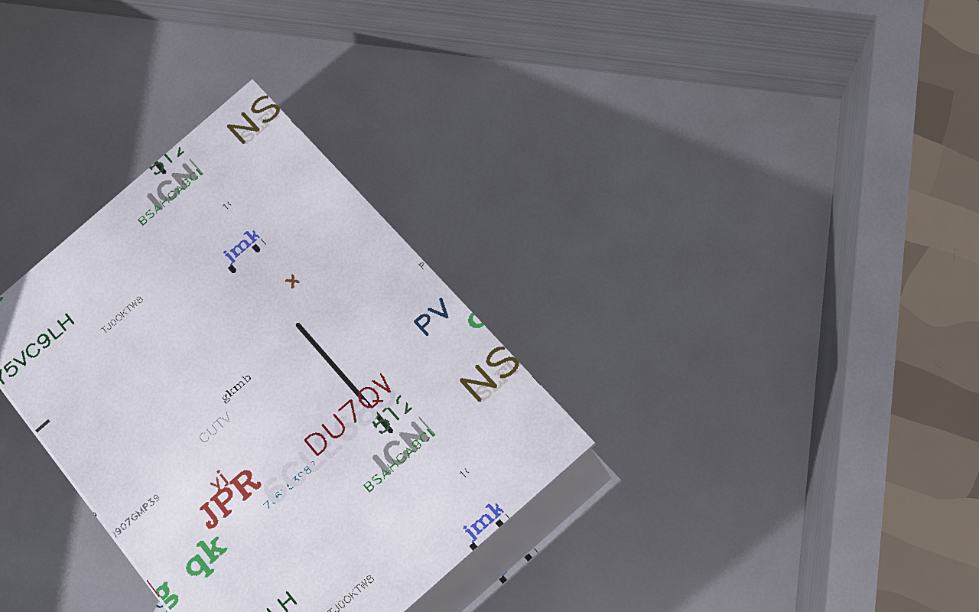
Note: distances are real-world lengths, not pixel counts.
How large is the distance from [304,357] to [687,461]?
131 mm

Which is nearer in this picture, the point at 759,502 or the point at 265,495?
the point at 265,495

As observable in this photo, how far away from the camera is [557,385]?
72.3cm

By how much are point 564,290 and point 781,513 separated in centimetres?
9.6

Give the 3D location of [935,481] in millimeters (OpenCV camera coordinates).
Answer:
(137, 54, 719)

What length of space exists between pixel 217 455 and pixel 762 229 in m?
0.194

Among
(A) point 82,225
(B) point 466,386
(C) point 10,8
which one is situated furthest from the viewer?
(C) point 10,8

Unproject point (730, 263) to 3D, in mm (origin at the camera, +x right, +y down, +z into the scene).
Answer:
(76, -13, 733)

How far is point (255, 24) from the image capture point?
747mm

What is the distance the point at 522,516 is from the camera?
62.5 centimetres

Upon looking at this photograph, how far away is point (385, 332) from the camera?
655 mm

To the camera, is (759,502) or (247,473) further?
(759,502)

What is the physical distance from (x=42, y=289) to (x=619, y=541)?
190 millimetres

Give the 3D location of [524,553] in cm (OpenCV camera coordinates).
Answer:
(1.0, 6.8, 64.0)

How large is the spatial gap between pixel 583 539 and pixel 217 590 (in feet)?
0.420

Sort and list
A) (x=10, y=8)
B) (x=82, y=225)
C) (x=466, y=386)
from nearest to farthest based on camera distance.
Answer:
(x=466, y=386) → (x=82, y=225) → (x=10, y=8)

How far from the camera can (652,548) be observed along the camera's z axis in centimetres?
71.0

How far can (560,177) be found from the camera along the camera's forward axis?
740 mm

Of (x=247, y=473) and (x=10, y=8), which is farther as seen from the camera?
(x=10, y=8)

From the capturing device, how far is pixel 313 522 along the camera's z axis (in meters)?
0.635

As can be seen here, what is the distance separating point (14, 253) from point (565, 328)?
175 millimetres

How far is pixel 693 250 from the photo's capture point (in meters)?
0.734

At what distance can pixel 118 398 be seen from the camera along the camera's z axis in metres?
0.673
